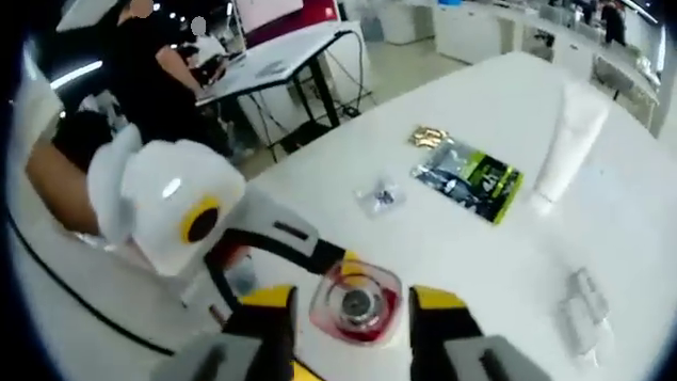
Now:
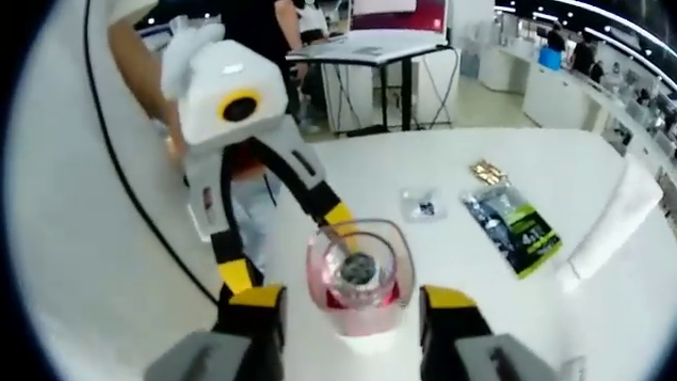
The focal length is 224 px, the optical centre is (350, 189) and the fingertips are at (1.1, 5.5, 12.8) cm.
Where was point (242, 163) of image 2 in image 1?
[225, 254]
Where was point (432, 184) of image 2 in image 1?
[380, 171]
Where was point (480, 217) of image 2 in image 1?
[437, 184]
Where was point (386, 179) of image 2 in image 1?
[337, 186]
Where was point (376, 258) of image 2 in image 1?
[368, 291]
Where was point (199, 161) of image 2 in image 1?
[189, 285]
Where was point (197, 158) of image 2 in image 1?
[185, 283]
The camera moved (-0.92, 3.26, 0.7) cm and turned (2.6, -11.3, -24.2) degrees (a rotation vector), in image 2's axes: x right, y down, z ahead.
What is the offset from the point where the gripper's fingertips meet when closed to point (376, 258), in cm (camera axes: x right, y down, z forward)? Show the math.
Match in image 1: (368, 291)
Lens distortion: too large to triangulate
Depth ≈ 11.2 cm
Right of the camera ≈ 1.3 cm
Down from the camera ≈ 3.6 cm
From the fingertips = (right, down, depth) - fingertips = (1.3, 3.6, 11.2) - (1.1, 5.5, 12.8) = (0.2, -1.9, -1.6) cm
Between the fingers? no
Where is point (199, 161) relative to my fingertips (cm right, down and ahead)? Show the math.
Match in image 1: (189, 285)
Lens distortion: too large to triangulate
Depth ≈ 13.4 cm
Right of the camera ≈ -10.9 cm
Down from the camera ≈ -2.0 cm
From the fingertips = (right, down, depth) - fingertips = (-10.9, -2.0, 13.4) - (1.1, 5.5, 12.8) = (-12.0, -7.5, 0.6) cm
Between the fingers? no
